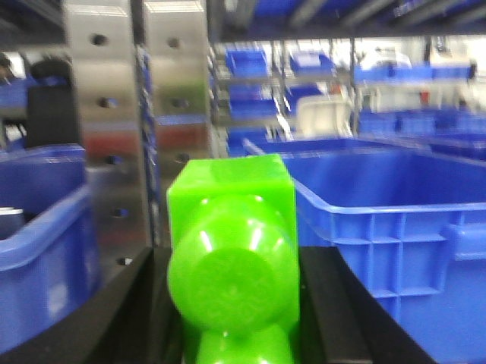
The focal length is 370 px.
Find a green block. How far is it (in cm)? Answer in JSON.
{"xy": [231, 243], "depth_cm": 8.3}
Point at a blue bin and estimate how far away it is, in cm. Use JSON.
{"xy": [388, 220], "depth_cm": 32.0}
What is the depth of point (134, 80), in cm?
30.1
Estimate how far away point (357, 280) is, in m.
0.09
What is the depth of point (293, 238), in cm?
9.6
